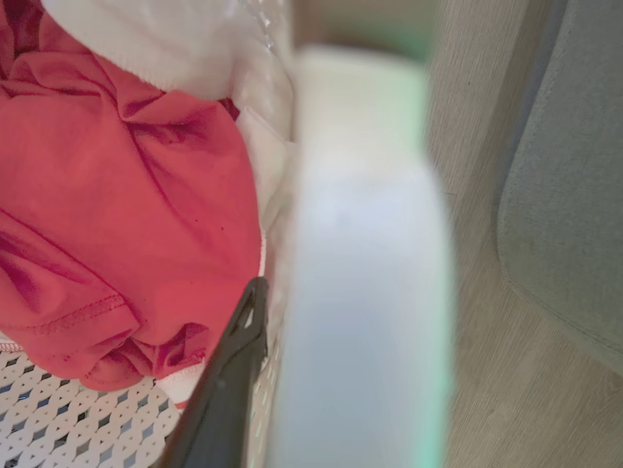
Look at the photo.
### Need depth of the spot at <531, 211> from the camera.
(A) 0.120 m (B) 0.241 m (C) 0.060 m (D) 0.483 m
(B)

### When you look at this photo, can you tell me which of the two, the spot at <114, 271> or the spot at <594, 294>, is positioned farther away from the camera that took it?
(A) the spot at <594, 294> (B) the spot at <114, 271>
(A)

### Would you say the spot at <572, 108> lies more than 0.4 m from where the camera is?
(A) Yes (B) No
(B)

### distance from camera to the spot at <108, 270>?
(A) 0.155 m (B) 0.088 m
(A)

